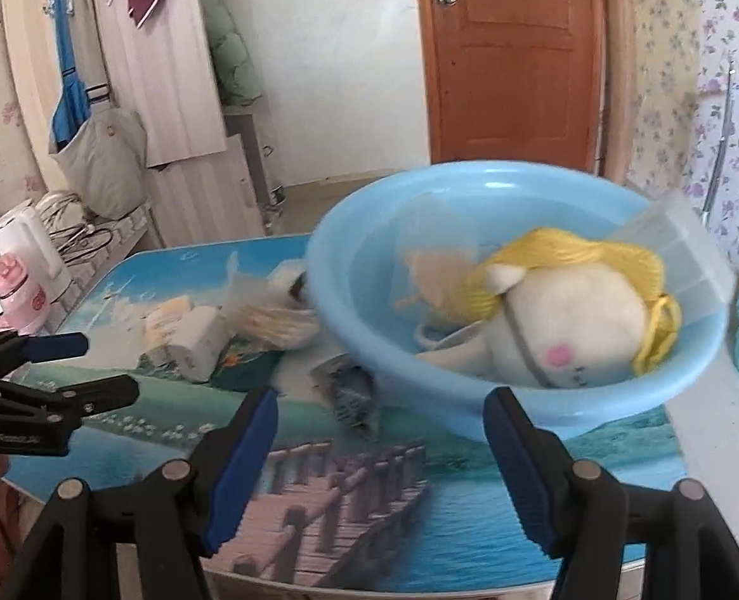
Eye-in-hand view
- Where in the image do you see the picture-printed table, and how far from the camera (in cm)?
- (385, 528), 18 cm
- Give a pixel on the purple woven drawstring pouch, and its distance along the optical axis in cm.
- This image doesn't seem to have a purple woven drawstring pouch in it.
- Find the light blue basin and give the pixel.
- (423, 370)
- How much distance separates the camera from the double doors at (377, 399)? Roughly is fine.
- I can't spot any double doors.
- Estimate how far from the lens the spot at (539, 332) is. Roughly is fine.
- Its depth is about 15 cm.
- Is the spot at (313, 368) nearer the camera than the spot at (322, 108) is? Answer yes or no.
- yes
